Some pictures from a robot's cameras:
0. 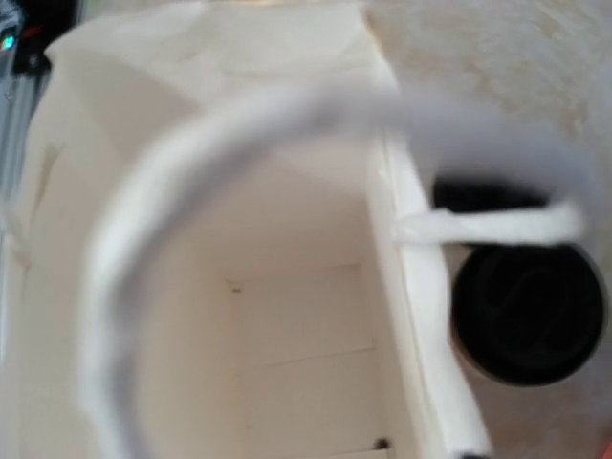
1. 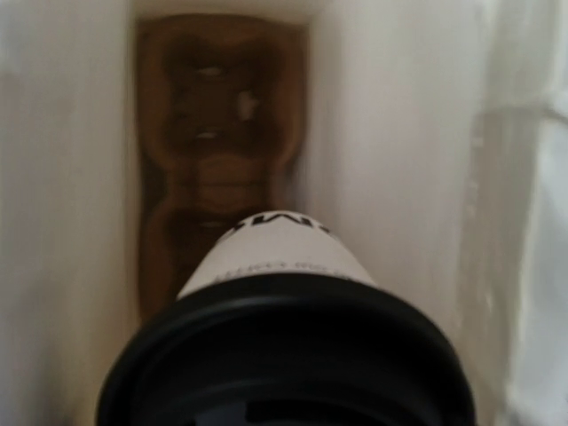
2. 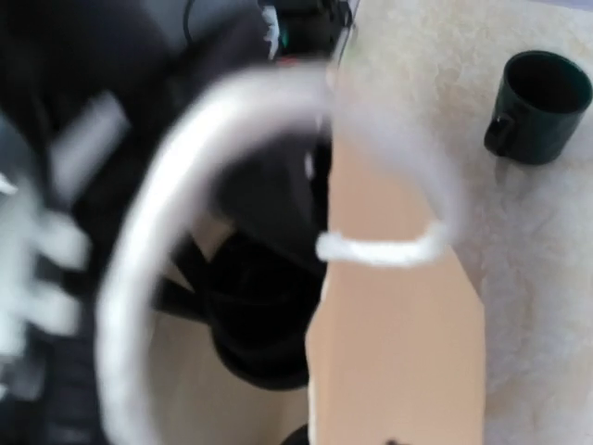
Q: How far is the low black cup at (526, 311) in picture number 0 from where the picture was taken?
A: 242 mm
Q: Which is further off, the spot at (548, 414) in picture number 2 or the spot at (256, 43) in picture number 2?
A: the spot at (548, 414) in picture number 2
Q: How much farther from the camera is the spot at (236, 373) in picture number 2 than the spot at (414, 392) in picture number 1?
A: 98 mm
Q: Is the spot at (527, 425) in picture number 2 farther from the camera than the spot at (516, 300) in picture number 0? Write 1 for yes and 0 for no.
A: 1
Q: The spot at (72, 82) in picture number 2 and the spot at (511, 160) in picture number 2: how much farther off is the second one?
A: 354 mm
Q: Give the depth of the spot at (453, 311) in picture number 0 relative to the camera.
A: 259 mm
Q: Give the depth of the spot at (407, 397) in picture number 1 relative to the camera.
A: 92 mm
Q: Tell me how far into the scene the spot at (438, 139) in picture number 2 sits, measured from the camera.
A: 491 mm
